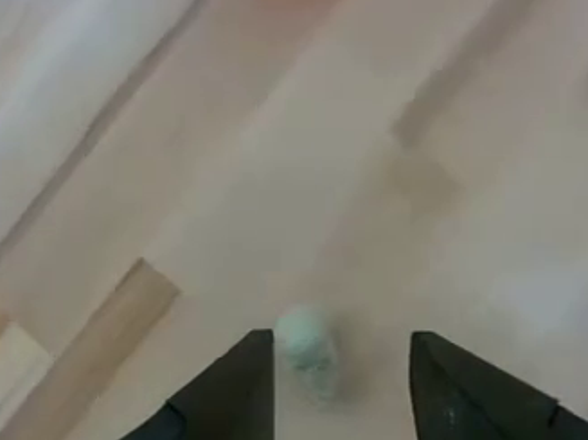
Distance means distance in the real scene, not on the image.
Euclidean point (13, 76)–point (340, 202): 14.4 cm.
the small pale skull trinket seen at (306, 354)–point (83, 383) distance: 8.7 cm.
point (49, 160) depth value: 23.3 cm.
